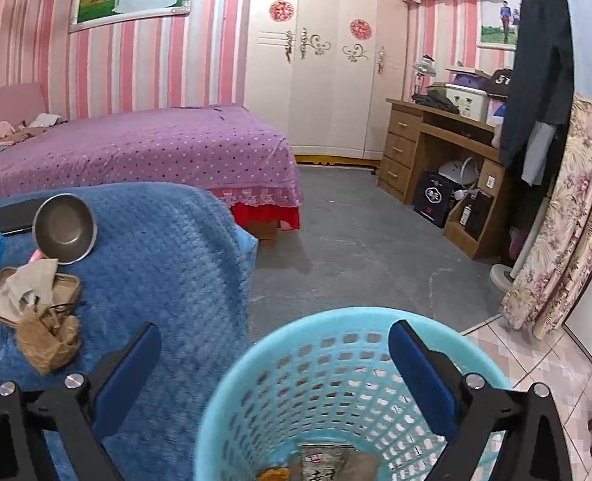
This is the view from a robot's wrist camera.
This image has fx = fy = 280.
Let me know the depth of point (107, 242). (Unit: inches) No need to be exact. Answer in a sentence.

Measured from the camera, point (107, 242) is 11 inches away.

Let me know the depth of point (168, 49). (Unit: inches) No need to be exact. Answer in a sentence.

Measured from the camera, point (168, 49) is 81 inches away.

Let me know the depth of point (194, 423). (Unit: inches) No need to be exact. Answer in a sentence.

Measured from the camera, point (194, 423) is 6 inches away.

